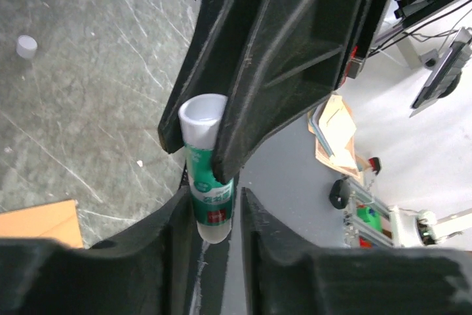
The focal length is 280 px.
How should I move, left or right, to get my gripper in line with the small white cap at pixel (27, 45)?
Answer: left
distance camera the green-and-white glue stick at pixel (201, 111)
(in inches) Round it. Spell it out.
Answer: four inches
how much further does the gripper need to advance to be level with the small white cap at pixel (27, 45)
(in inches) Round it. Spell it out.
Answer: ten inches
